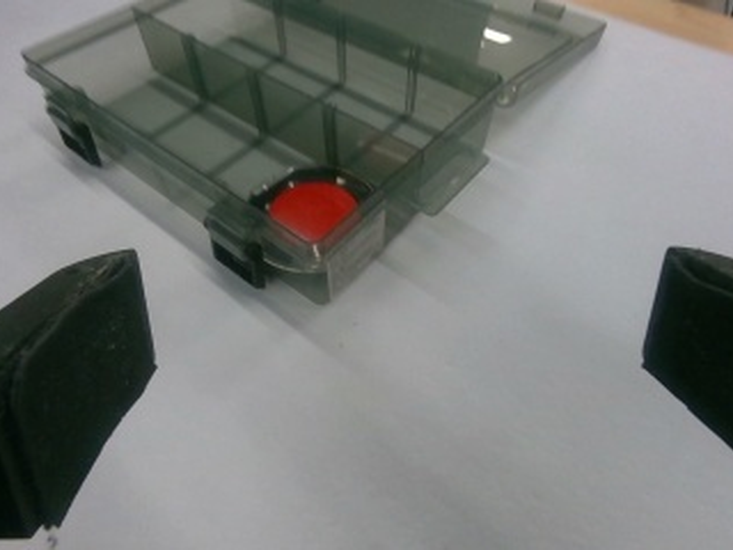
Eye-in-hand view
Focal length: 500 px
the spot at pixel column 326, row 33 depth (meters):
0.28
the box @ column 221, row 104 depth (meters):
0.27
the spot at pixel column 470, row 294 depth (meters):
0.20
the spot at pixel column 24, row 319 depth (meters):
0.06
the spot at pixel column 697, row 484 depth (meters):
0.16
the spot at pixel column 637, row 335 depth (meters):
0.19
